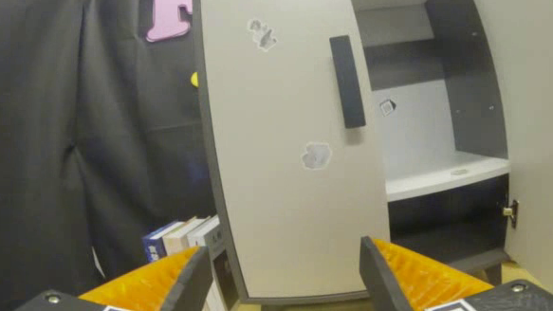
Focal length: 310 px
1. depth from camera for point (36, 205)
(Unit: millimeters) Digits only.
804
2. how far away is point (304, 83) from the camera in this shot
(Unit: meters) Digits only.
0.449
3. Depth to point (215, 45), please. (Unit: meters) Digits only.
0.471
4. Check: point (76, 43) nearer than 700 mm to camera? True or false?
false
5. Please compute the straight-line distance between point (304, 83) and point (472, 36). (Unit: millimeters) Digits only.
367
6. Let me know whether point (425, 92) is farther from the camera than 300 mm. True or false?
true
